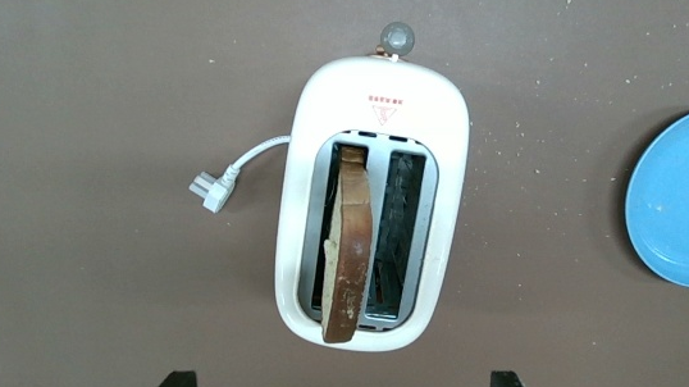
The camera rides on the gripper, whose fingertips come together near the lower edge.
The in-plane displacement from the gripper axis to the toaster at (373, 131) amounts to 0.8 cm right and 8.9 cm up.
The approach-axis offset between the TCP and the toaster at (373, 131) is 19.1 cm.
